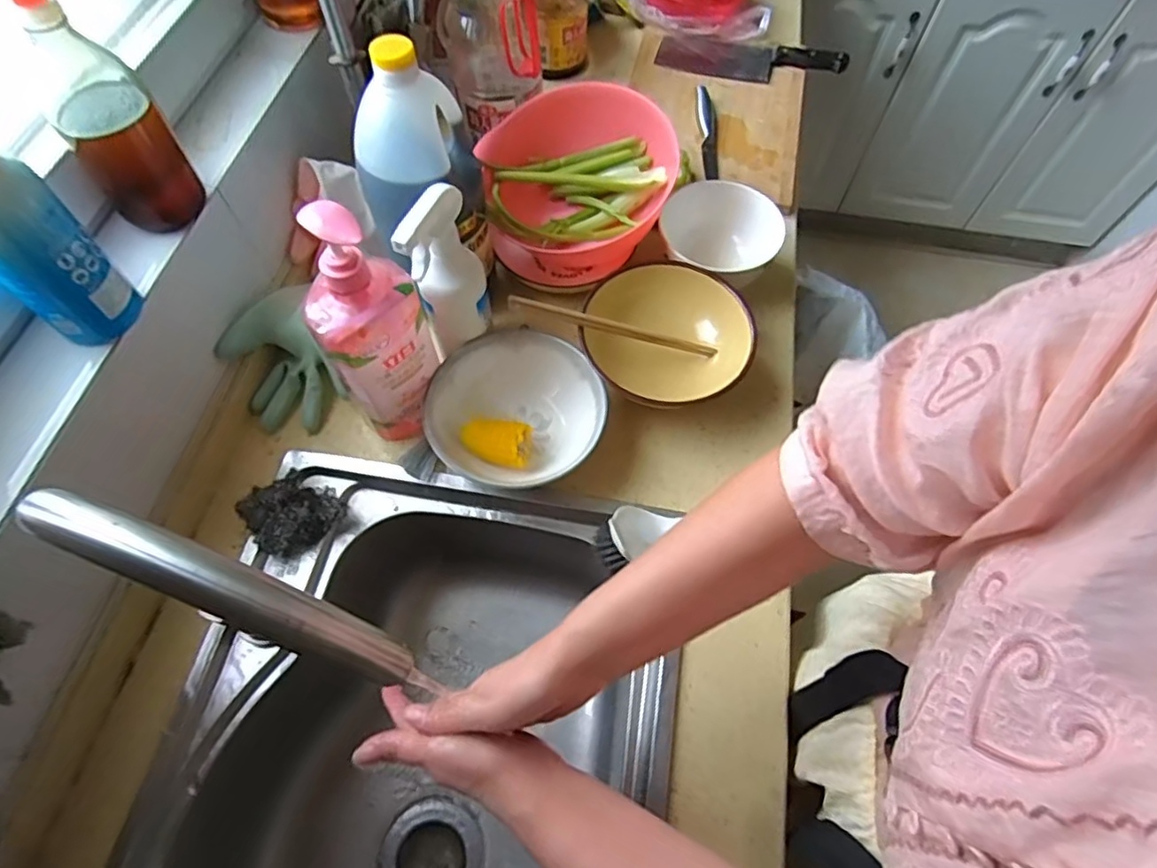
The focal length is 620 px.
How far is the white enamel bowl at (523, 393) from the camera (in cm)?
64.4
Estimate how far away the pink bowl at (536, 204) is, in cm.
73.6
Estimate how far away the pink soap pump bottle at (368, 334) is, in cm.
56.2
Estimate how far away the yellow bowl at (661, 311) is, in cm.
68.4
